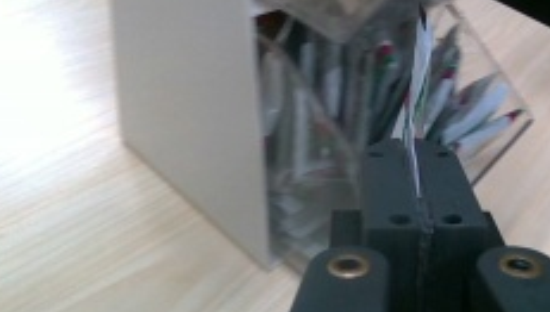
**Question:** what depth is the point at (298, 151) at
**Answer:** approx. 22.6 cm

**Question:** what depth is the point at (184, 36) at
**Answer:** approx. 23.2 cm

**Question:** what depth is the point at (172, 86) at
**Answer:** approx. 25.5 cm

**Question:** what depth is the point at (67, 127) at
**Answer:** approx. 32.9 cm

